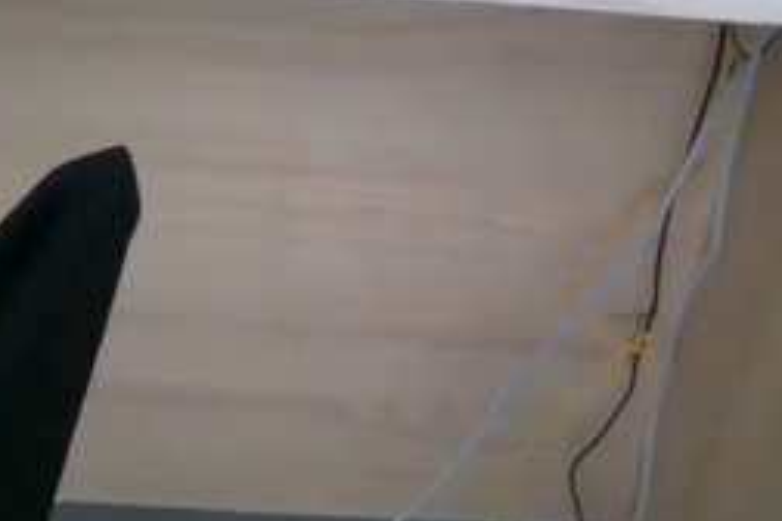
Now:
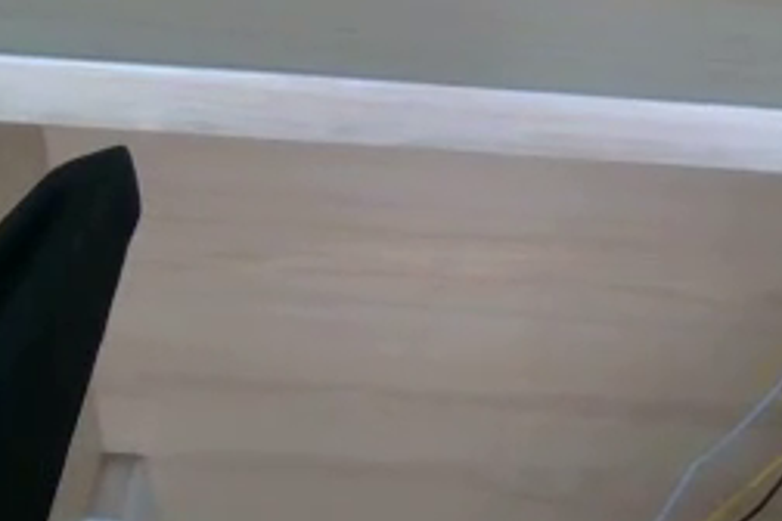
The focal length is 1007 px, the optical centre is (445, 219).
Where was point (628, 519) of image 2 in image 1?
[482, 452]
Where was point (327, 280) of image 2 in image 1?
[170, 207]
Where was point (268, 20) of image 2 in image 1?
out of view
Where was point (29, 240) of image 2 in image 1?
on the gripper
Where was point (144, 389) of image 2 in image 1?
hidden
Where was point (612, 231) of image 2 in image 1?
[428, 162]
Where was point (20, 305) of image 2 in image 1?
on the gripper
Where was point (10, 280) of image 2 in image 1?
on the gripper
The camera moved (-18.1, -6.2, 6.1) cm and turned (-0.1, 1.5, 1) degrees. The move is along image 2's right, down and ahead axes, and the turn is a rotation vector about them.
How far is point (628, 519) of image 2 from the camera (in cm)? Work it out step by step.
Same point in image 1: (482, 452)
Lens distortion: small
With the camera's turn undone = (482, 452) rotated by (0.1, -1.5, -1) degrees = (460, 450)
Shift in x = 460 - 628 = -168 px
Pixels from centre = 460 - 445 = 15 px
Depth = (focal length * move right - pixels from centre * move ahead) / shift = (1007 * (-18.1) - 15 * 6.1) / (-168) = (-18226.7 - 91.5) / (-168) = -18318.2 / (-168) = 109.0 cm
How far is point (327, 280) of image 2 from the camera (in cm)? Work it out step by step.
Same point in image 1: (170, 207)
Lens distortion: small
With the camera's turn undone = (170, 207) rotated by (0.1, -1.5, -1) degrees = (141, 210)
Shift in x = 141 - 327 = -186 px
Pixels from centre = 141 - 445 = -304 px
Depth = (focal length * move right - pixels from centre * move ahead) / shift = (1007 * (-18.1) - (-304) * 6.1) / (-186) = (-18226.7 - (-1854.4)) / (-186) = -16372.3 / (-186) = 88.0 cm
